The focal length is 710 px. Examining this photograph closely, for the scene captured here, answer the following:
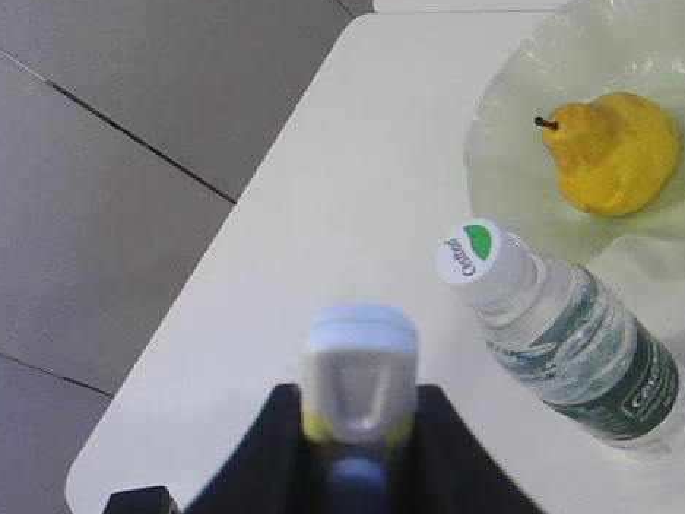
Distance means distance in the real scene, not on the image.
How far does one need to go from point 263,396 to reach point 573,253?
0.998 feet

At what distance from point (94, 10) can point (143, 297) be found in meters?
0.469

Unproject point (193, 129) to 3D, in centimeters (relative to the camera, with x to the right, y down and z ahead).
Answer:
(-25.3, -21.7, 122.6)

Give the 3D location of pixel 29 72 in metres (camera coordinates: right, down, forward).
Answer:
(-0.450, -0.267, 1.052)

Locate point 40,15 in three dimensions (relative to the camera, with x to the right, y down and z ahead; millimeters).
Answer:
(-430, -345, 1039)

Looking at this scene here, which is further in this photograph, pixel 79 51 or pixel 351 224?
pixel 79 51

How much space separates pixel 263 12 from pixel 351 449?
1240 millimetres

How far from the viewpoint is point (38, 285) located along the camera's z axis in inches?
44.90

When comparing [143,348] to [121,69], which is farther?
[143,348]

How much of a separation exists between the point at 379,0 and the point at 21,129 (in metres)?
0.580

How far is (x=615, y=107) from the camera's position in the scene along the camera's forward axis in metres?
0.418

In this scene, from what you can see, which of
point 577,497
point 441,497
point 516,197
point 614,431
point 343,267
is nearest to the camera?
point 441,497

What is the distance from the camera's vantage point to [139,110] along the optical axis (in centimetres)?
116.2

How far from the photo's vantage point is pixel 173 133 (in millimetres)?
1207

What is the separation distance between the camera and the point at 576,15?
0.495 metres

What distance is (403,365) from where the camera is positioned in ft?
0.326

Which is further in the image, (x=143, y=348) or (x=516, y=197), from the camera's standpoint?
(x=143, y=348)

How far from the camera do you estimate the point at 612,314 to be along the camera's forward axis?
12.29 inches

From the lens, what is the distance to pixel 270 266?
27.95 inches

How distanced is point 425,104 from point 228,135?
2.220ft

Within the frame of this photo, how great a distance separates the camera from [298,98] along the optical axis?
133.4 cm

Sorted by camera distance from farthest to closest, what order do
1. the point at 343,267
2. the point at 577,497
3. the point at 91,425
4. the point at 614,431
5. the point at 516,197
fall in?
the point at 91,425 → the point at 343,267 → the point at 516,197 → the point at 577,497 → the point at 614,431

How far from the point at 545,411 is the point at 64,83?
915mm
